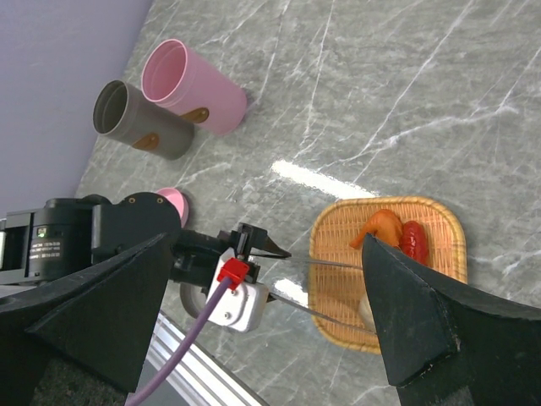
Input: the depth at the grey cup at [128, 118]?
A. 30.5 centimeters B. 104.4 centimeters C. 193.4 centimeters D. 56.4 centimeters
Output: D. 56.4 centimeters
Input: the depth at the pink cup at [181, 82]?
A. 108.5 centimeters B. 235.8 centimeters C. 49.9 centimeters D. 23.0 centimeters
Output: C. 49.9 centimeters
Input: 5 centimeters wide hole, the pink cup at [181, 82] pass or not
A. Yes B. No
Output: B. No
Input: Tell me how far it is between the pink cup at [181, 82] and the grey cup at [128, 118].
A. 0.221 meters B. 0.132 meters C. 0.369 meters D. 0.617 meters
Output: B. 0.132 meters
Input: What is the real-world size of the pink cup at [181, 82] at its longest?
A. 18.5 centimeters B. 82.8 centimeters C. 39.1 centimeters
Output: A. 18.5 centimeters
